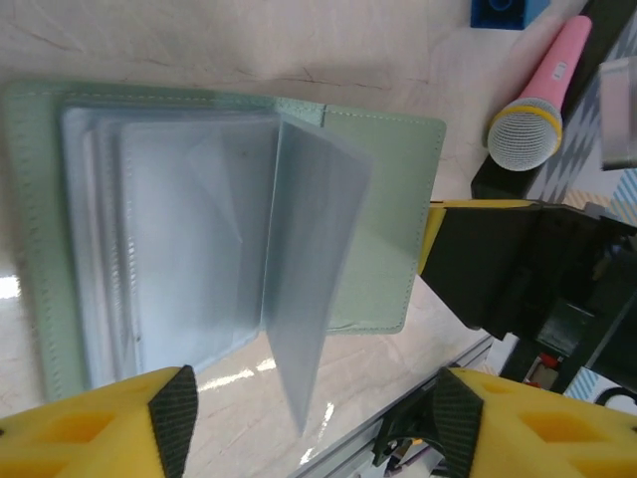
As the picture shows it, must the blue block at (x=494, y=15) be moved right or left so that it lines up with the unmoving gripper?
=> left
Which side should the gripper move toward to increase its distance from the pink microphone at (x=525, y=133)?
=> left
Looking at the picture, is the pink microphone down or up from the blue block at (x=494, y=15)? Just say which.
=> down
